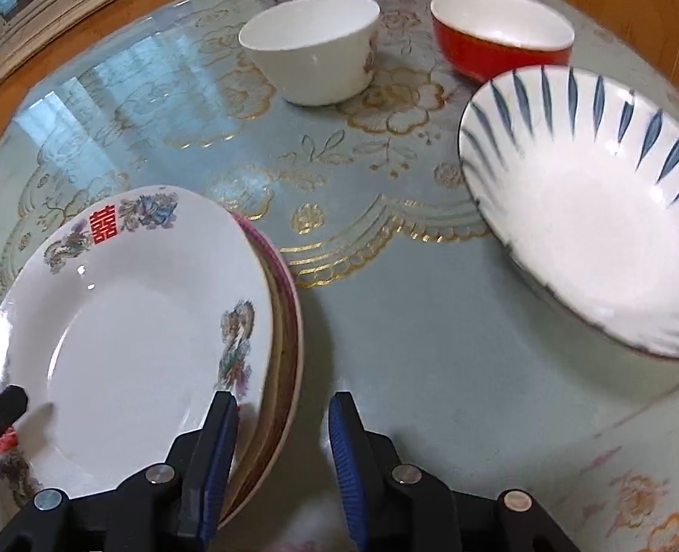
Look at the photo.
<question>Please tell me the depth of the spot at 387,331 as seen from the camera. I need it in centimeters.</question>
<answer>Roughly 18.0 centimeters</answer>
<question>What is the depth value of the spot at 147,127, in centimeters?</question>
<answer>Roughly 30.8 centimeters</answer>
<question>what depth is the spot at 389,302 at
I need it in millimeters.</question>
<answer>Roughly 187 millimeters</answer>
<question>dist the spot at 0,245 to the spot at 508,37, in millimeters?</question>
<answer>Roughly 540 millimeters</answer>
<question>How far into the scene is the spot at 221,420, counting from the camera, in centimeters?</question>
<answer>Roughly 9.4 centimeters</answer>
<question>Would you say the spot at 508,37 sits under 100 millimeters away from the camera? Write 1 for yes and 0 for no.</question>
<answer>0</answer>
